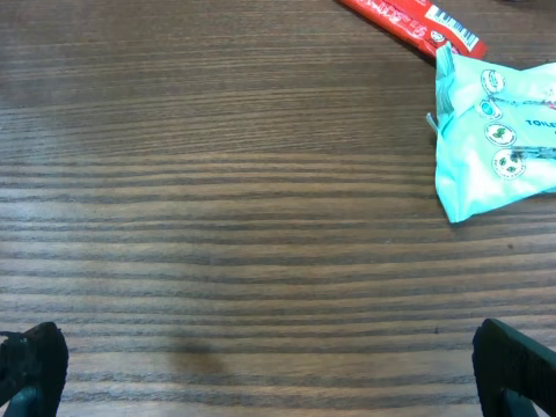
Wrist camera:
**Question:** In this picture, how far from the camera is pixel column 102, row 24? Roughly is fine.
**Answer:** ~20cm

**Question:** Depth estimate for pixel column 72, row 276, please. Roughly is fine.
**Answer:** ~16cm

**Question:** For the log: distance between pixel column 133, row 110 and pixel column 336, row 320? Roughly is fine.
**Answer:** ~14cm

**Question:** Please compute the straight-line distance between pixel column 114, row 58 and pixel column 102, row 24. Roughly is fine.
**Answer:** ~2cm

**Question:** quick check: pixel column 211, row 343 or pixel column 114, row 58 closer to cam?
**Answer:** pixel column 211, row 343

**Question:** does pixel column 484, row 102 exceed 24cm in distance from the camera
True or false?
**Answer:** false

